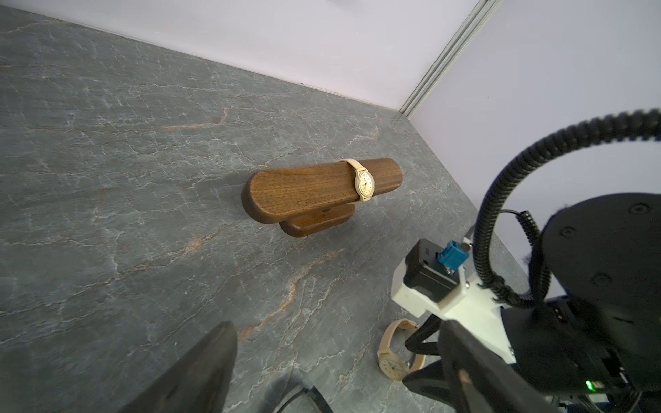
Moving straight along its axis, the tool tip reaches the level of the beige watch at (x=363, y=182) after 21.2 centimetres.
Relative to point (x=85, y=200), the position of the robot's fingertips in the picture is lower.
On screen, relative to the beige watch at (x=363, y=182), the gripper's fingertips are lower.
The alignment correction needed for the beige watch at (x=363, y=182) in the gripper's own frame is 3.9 centimetres to the right and 2.3 centimetres down.
